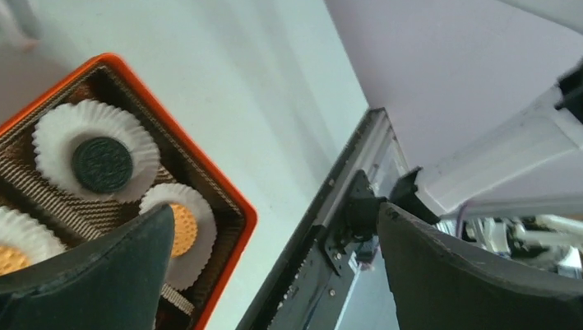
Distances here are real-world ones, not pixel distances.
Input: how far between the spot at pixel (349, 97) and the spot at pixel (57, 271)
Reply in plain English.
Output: Taking depth into account, the spot at pixel (349, 97) and the spot at pixel (57, 271) are 65.0 cm apart.
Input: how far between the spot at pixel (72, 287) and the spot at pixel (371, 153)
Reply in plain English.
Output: Taking depth into account, the spot at pixel (72, 287) and the spot at pixel (371, 153) are 67.5 cm apart.
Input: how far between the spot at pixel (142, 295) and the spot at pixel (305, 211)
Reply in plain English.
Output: Taking depth into account, the spot at pixel (142, 295) and the spot at pixel (305, 211) are 40.9 cm apart.
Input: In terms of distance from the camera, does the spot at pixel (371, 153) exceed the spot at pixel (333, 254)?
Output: yep
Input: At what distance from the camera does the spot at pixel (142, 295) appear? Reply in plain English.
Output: The range from the camera to the spot at pixel (142, 295) is 11.2 cm.
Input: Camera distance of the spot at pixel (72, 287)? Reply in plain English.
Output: The z-distance from the camera to the spot at pixel (72, 287) is 7.4 cm.
